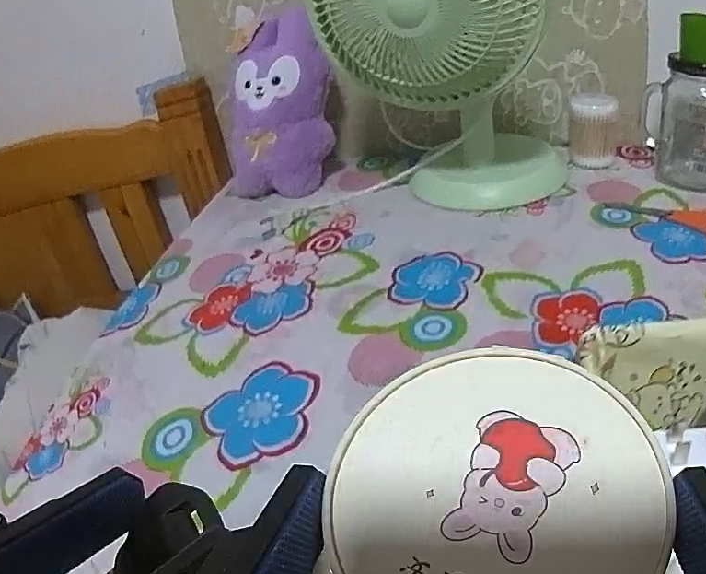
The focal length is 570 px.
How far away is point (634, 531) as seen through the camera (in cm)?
9.2

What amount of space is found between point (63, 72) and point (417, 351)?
2.407ft

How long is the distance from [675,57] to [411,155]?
34.1 cm

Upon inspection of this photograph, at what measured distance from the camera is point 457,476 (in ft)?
0.36

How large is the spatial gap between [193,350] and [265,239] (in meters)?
0.17

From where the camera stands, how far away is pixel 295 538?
0.10 metres

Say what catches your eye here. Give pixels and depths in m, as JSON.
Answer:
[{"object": "flowery worktop", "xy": [357, 334], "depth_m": 0.423}]

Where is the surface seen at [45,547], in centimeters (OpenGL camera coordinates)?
(-8.3, -6.1, -11.8)

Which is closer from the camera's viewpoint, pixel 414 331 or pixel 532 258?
pixel 414 331

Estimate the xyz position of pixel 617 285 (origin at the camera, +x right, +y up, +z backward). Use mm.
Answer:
(203, 3, -405)

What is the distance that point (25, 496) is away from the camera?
358 millimetres

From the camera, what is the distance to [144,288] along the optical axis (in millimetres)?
564

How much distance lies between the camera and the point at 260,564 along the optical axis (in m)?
0.09

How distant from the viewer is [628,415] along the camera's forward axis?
10.8 cm

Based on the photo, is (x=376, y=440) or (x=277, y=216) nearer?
(x=376, y=440)

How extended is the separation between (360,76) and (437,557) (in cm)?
47.9

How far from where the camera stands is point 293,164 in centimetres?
64.4

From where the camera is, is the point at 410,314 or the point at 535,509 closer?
the point at 535,509
